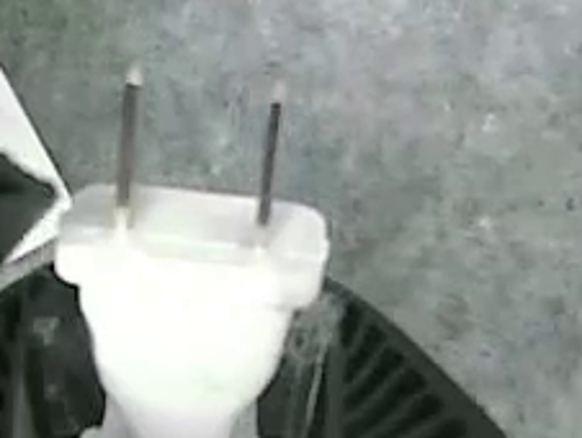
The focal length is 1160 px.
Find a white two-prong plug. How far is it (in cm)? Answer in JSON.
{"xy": [191, 282], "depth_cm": 10.7}
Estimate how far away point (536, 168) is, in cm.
23.5
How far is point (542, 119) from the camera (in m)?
0.233
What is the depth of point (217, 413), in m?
0.112
